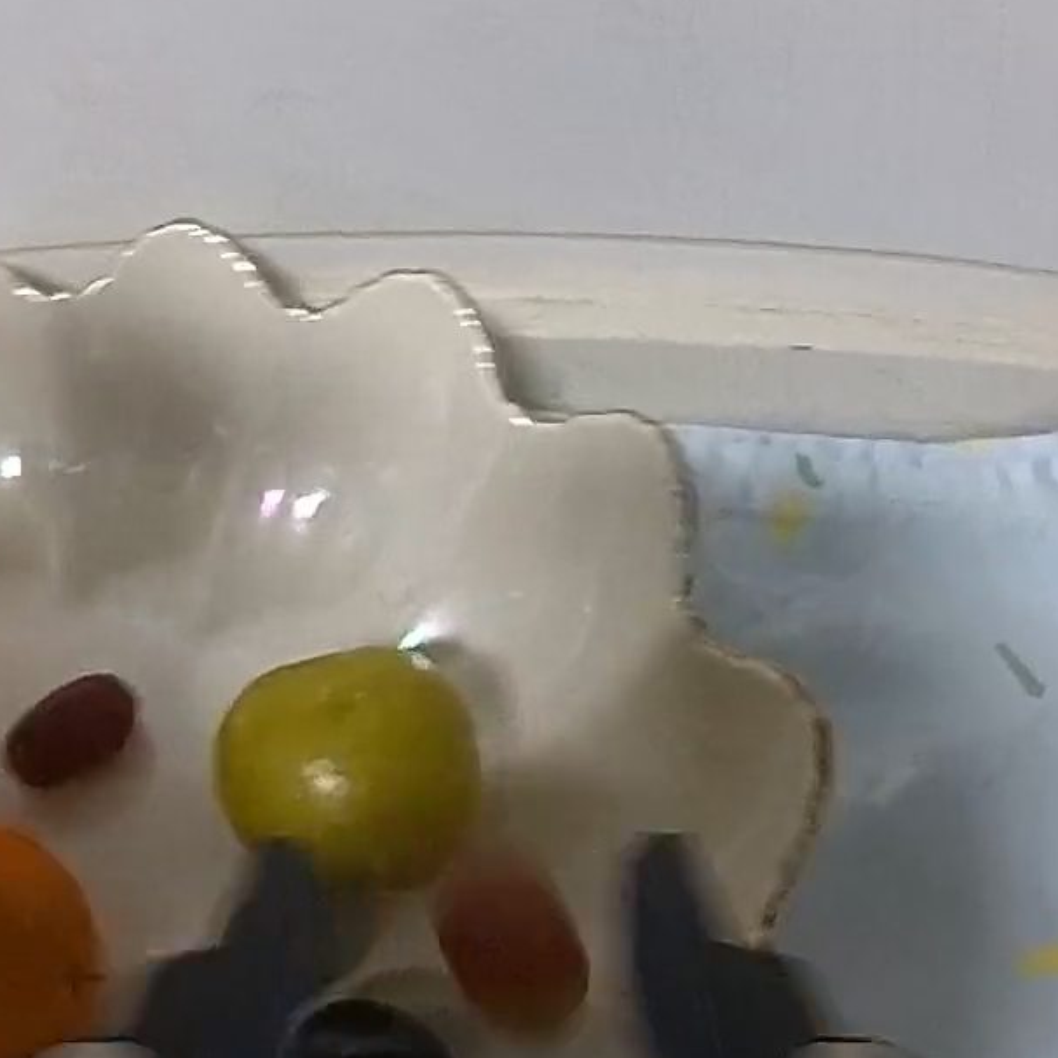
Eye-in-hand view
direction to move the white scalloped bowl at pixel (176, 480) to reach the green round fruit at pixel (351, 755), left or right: right
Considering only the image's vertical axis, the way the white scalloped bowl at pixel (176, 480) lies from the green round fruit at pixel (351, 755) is up.
